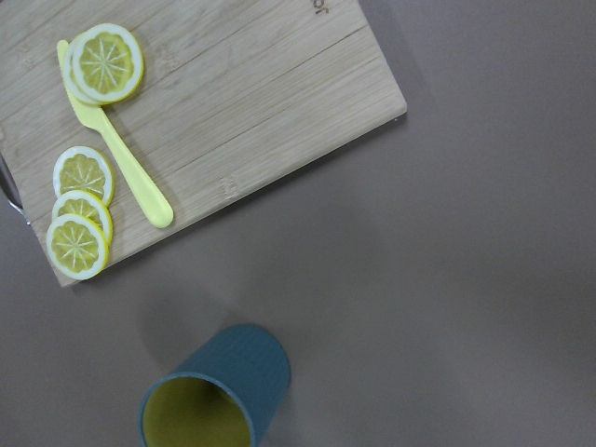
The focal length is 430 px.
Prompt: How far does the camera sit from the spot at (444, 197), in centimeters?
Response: It's roughly 31.6 cm from the lens.

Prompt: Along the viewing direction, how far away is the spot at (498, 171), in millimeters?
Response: Close to 305 mm.

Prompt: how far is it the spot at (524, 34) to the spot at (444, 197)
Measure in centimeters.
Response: Close to 12.1 cm.

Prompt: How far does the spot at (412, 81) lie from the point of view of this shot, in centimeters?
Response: The depth is 31.0 cm.

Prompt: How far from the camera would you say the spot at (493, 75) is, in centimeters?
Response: Close to 29.8 cm.

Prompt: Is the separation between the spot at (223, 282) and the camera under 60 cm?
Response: Yep

